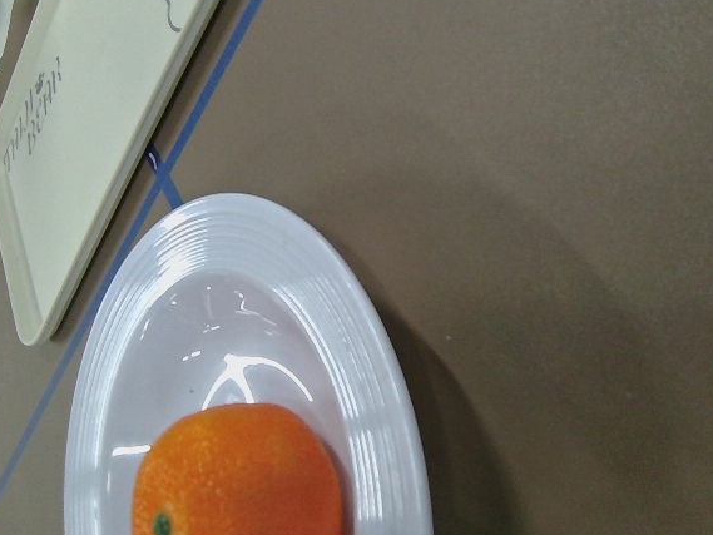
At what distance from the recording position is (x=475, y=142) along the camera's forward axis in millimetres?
186

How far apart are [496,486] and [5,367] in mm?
442

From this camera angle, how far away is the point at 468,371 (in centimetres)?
17.8

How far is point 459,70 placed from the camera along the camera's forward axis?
0.193 metres

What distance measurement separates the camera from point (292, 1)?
10.29 inches

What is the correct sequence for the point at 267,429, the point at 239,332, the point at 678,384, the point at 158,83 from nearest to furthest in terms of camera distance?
the point at 678,384 → the point at 267,429 → the point at 239,332 → the point at 158,83

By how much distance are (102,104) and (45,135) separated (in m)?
0.106

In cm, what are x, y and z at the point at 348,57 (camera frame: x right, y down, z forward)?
(-0.3, -8.4, 23.1)

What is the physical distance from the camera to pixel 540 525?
0.157 meters

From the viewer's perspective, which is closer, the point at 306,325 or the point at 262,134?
the point at 306,325

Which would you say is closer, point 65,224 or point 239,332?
point 239,332

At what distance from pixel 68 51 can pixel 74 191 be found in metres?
0.129

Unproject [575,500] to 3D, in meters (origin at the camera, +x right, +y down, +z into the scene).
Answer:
(0.057, 0.061, 0.152)

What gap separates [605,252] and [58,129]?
432 millimetres

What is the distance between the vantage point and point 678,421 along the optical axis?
0.138m

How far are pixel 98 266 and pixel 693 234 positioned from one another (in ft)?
1.104

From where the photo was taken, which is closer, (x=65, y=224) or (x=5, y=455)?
(x=65, y=224)

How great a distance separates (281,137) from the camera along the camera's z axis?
255 millimetres

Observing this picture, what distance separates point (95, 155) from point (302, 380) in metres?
0.266

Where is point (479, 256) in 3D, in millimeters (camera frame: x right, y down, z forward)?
(38, -4, 180)

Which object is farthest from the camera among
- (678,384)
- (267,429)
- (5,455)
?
(5,455)

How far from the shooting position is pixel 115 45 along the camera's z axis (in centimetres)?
38.8

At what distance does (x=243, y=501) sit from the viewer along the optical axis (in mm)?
163
